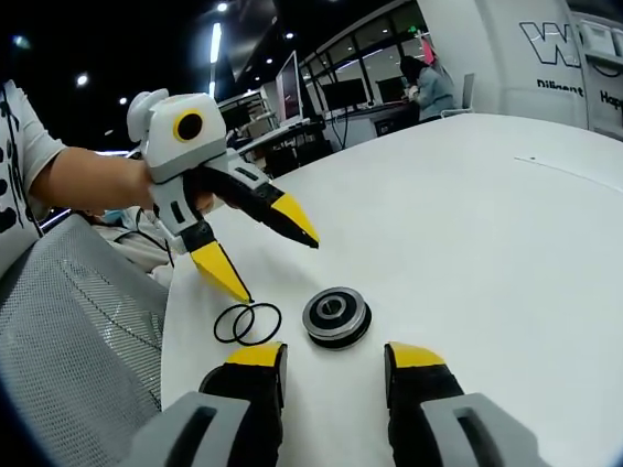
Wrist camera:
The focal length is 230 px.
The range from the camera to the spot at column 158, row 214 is 6.4 inches.
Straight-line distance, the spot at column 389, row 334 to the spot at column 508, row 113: 48.6 inches.
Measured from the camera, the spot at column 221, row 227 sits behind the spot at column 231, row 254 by 4.4 inches.
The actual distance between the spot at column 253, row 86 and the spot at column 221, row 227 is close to 198.9 inches.
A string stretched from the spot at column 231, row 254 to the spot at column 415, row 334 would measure 9.9 inches.
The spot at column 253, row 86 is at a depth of 165.2 inches.
